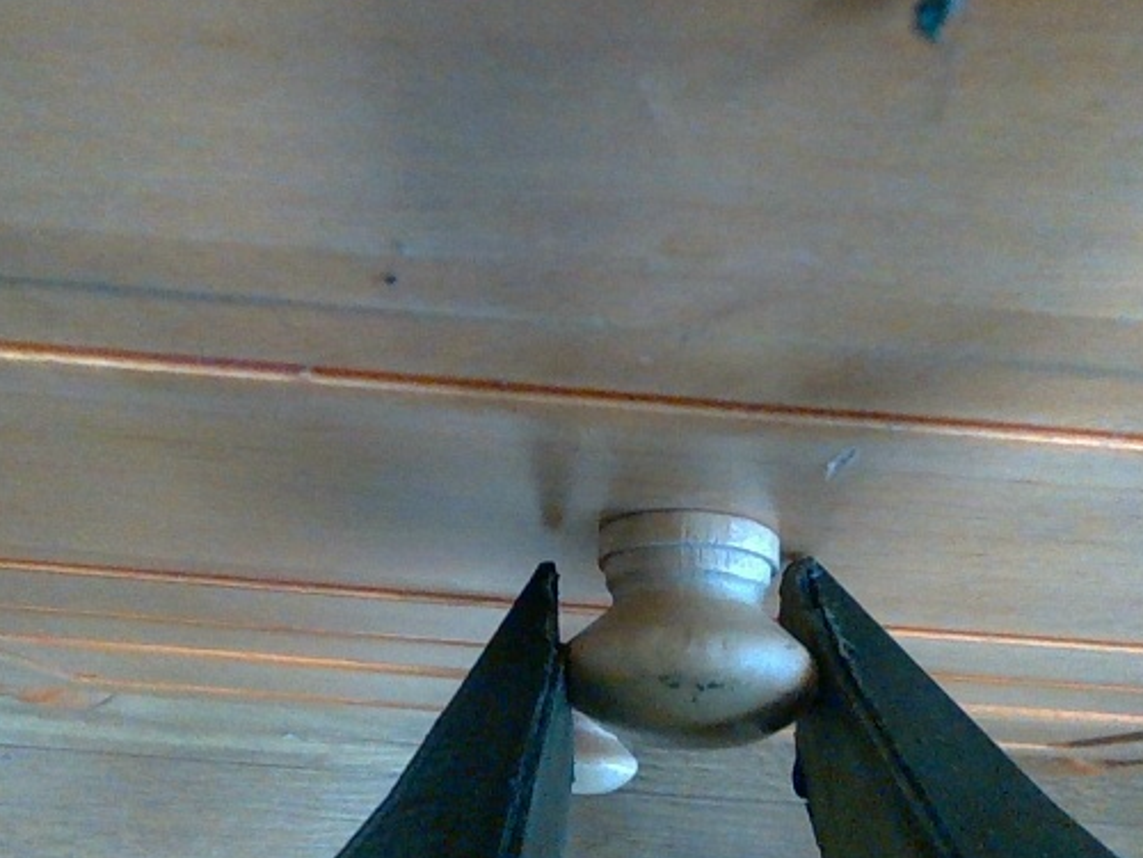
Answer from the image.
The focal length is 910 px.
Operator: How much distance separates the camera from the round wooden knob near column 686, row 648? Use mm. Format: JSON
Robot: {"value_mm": 77}
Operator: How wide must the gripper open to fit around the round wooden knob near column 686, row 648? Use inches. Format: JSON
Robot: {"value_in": 0.7}
